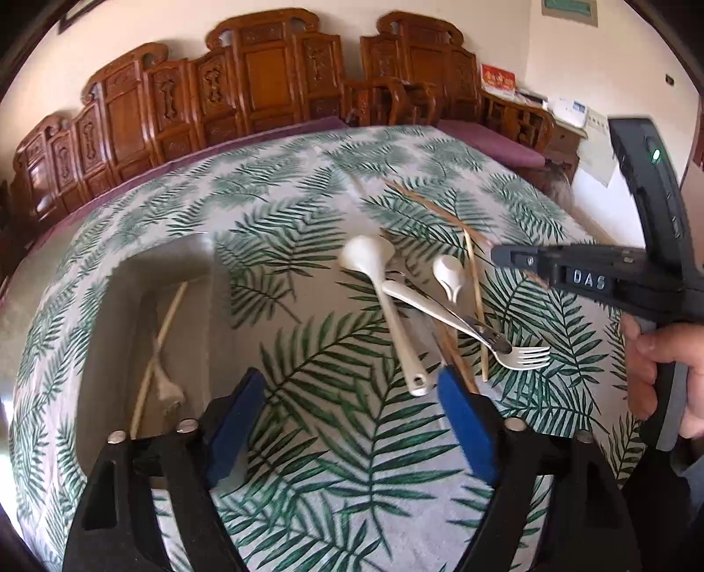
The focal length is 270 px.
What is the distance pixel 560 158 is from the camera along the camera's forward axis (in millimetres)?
1034

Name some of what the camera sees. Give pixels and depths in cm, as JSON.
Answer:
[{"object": "grey organizer tray", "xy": [128, 317], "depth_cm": 19.3}, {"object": "big white ladle", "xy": [374, 282], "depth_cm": 22.3}, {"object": "light chopstick", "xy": [169, 317], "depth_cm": 20.9}, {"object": "small white spoon", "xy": [449, 273], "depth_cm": 22.2}, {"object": "metal fork", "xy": [524, 357], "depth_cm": 18.4}]

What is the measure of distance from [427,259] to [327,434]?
0.185m

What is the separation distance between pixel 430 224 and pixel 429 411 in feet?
0.708

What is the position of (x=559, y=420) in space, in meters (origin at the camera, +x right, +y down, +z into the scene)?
(0.161, 0.094, 0.148)

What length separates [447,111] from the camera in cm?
112.0

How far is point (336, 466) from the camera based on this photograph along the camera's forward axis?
0.143m

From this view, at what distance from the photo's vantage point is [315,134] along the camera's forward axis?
54.9cm

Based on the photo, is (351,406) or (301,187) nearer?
(351,406)

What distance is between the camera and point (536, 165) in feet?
2.720

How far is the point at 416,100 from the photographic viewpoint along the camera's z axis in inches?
27.87

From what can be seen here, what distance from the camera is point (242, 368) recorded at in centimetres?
18.6

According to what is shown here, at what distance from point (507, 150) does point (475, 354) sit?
1.037 metres

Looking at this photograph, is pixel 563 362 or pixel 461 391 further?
pixel 563 362

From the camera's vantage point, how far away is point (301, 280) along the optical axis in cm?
24.2

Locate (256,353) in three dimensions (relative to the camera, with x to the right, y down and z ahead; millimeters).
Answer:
(-72, 41, 195)

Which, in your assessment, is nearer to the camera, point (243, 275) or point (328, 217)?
point (243, 275)

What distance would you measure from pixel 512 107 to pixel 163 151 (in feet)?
5.486
